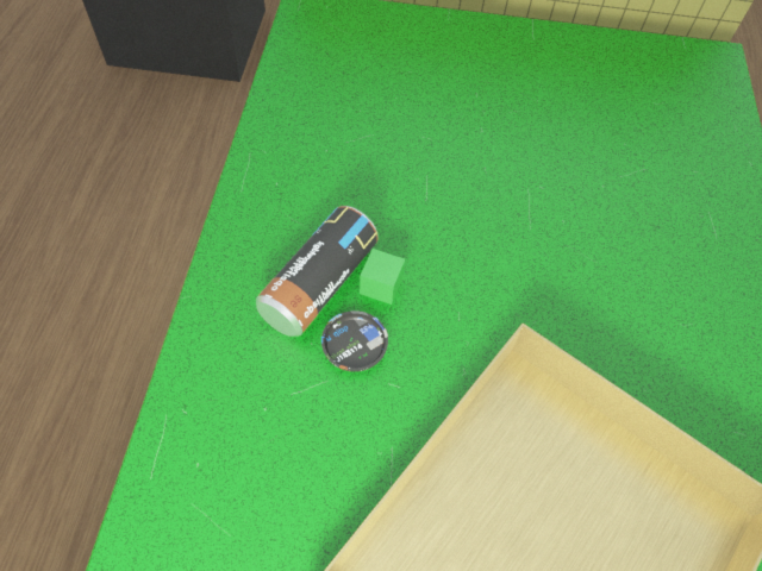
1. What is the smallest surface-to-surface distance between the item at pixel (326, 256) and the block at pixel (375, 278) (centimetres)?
0.5
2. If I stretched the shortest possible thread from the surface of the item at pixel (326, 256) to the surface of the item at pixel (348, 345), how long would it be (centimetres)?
1.3
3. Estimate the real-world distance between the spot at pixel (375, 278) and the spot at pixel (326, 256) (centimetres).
5.1
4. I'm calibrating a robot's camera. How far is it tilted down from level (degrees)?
58
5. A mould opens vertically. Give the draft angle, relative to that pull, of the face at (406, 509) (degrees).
90
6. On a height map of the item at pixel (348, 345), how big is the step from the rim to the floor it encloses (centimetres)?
0.7
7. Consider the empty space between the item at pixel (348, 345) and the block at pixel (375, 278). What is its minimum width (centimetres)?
2.3
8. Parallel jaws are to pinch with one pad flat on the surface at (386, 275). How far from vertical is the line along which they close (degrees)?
0
